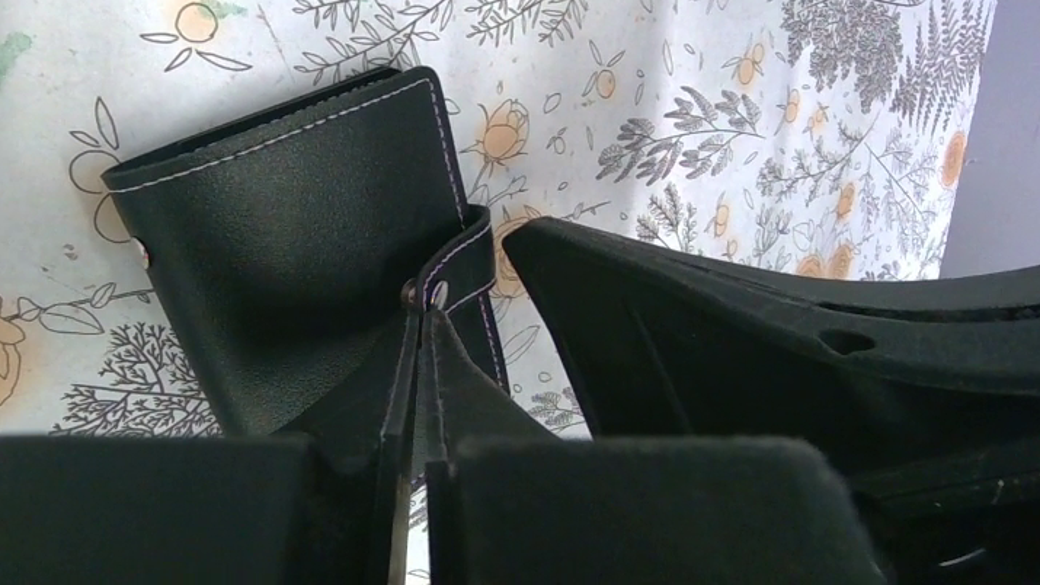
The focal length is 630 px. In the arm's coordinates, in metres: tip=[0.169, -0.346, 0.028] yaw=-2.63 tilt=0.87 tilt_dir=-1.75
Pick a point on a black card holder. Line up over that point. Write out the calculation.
Black card holder: at (301, 220)
Where the gripper would land: (370, 295)
Gap right in the image: about -0.026 m
Gap up in the image: about 0.026 m
Image right, in the arm's axes = (cos(yaw), sin(yaw)) = (cos(-2.63), sin(-2.63)) = (-0.872, -0.490)
Image up, in the arm's axes = (-sin(yaw), cos(yaw)) = (0.490, -0.872)
Move = gap right * image right + gap up * image up = -0.026 * (-0.872, -0.490) + 0.026 * (0.490, -0.872) = (0.035, -0.010) m
New position = tip + move = (0.169, -0.346) + (0.035, -0.010) = (0.204, -0.356) m
Length of the move = sqrt(0.035^2 + (-0.010)^2) = 0.036 m
Already lined up (within 0.02 m)? 0.036 >= 0.02, so no
